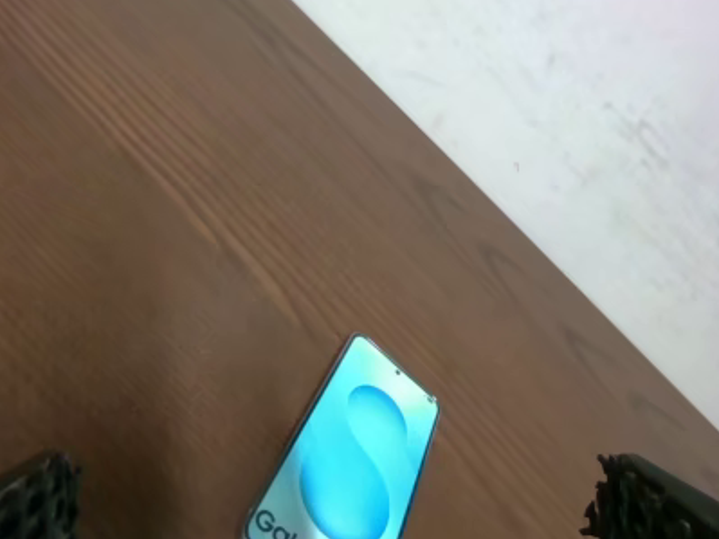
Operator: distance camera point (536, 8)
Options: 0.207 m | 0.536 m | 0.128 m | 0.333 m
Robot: 0.536 m
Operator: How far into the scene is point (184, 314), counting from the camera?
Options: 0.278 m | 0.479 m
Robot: 0.278 m
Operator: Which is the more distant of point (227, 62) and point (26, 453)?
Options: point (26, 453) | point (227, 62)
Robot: point (227, 62)
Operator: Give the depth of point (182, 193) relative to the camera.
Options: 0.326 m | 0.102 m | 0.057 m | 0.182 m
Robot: 0.326 m
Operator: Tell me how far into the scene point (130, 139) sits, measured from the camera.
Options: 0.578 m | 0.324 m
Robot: 0.324 m
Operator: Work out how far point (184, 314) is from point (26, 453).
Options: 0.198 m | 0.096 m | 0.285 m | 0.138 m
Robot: 0.096 m
